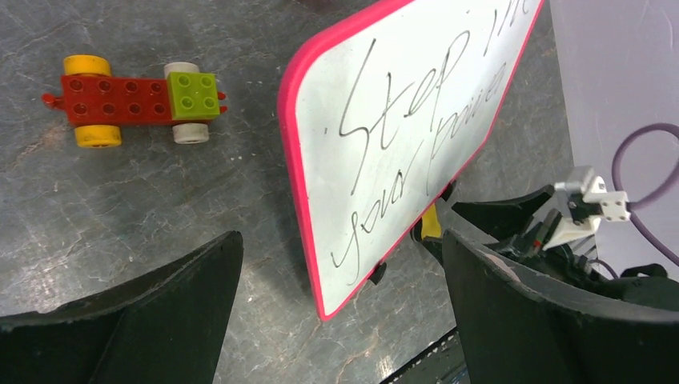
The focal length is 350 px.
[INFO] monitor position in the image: not found
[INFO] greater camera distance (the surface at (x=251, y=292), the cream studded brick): not in view
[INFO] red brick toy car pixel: (x=132, y=99)
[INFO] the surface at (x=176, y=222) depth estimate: 289 millimetres
